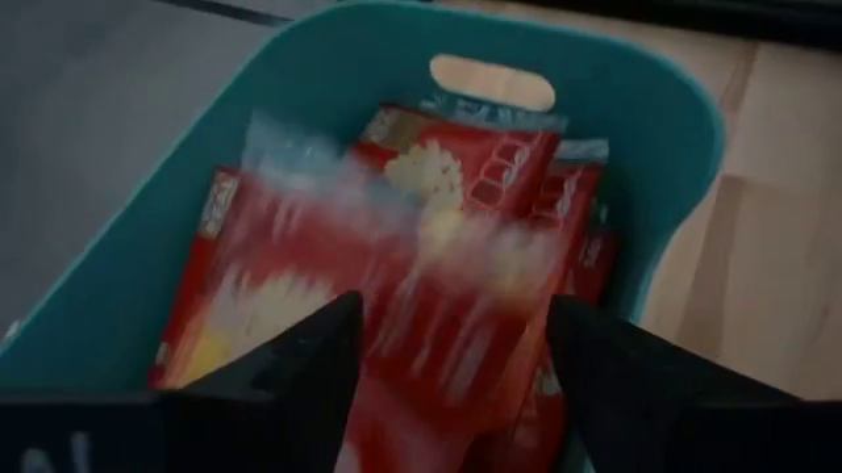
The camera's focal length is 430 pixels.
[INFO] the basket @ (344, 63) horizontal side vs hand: left
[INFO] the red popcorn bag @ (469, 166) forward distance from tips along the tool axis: 0.075 m
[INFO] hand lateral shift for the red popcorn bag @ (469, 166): 0.008 m right
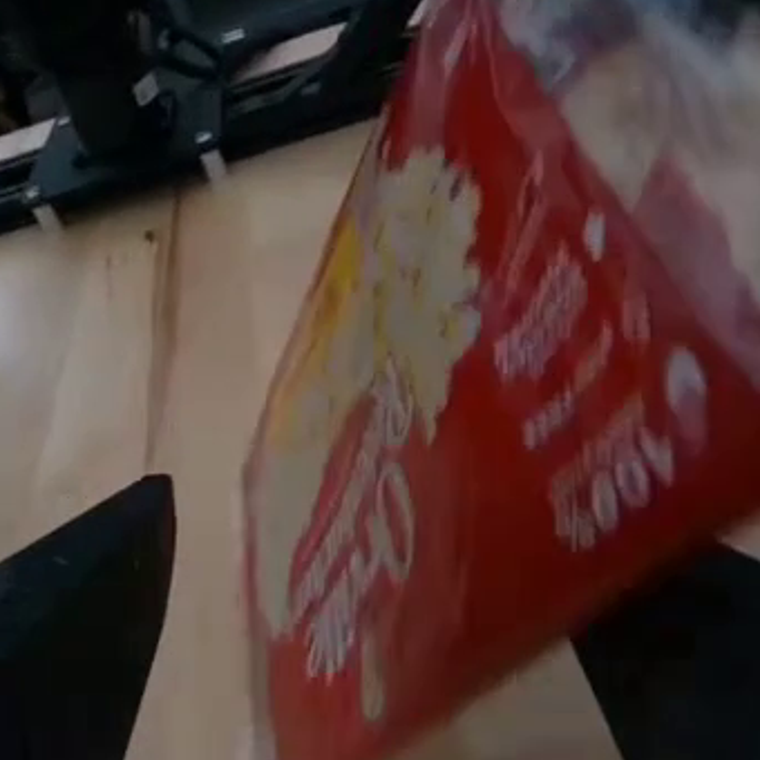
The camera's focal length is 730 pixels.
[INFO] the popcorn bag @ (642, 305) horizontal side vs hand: right
